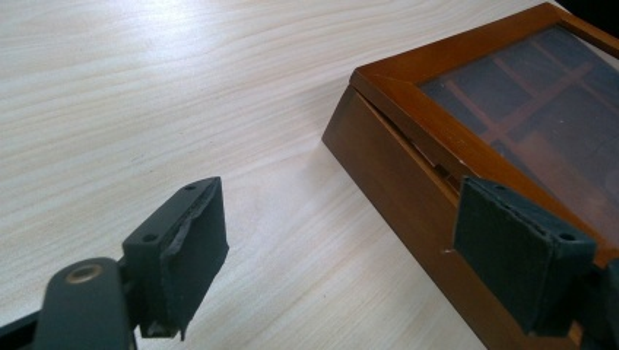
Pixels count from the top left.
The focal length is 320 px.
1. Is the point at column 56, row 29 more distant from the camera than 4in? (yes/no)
yes
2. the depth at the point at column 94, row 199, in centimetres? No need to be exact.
16cm
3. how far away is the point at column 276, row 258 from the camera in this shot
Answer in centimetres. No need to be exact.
17cm
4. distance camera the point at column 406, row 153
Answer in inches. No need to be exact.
6in
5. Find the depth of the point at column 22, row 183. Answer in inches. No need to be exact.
6in
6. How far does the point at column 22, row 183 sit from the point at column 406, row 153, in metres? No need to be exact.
0.19m
